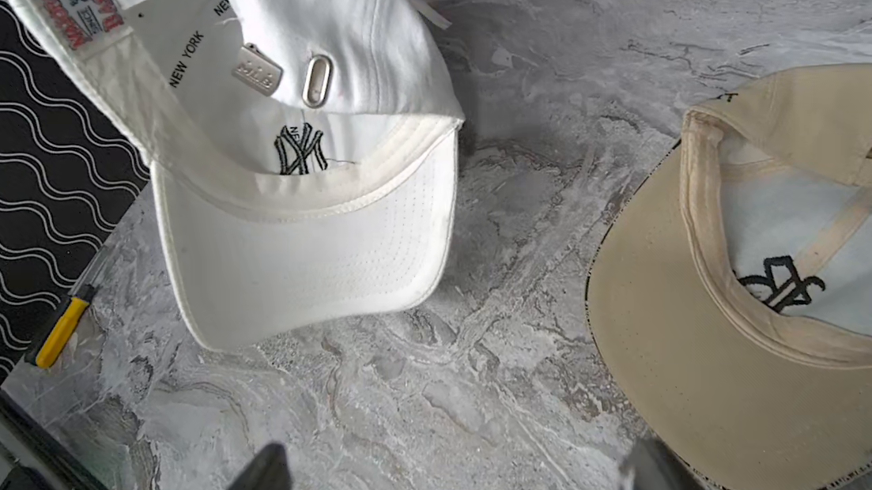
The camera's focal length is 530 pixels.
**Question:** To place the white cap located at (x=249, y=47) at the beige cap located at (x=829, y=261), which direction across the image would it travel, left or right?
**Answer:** right

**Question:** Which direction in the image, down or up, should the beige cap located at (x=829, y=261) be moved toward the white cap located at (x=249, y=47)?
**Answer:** up

